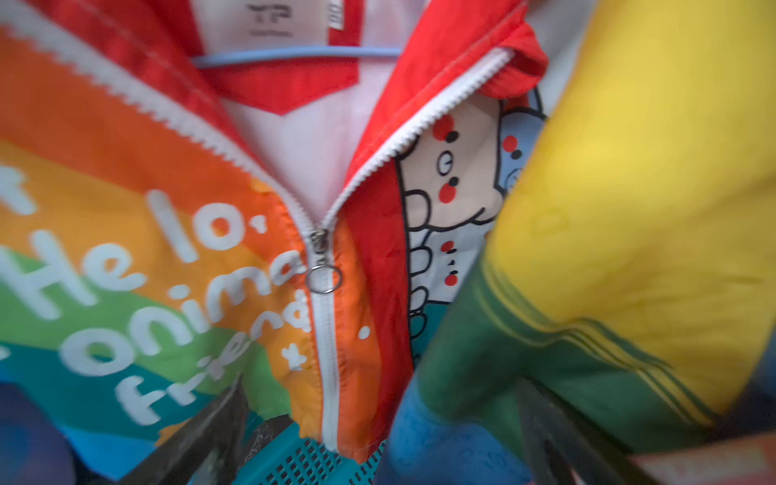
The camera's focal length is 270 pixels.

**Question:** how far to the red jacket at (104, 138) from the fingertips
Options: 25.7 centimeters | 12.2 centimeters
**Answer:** 12.2 centimeters

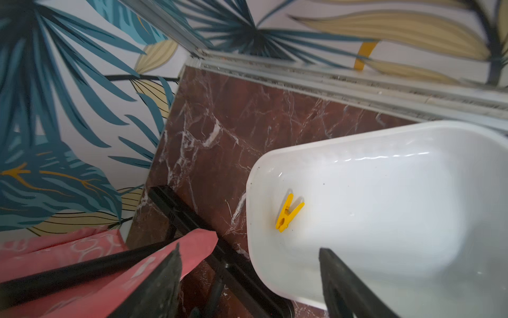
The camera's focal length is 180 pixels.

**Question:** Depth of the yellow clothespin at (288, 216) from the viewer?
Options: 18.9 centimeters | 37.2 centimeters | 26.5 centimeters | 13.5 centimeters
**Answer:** 26.5 centimeters

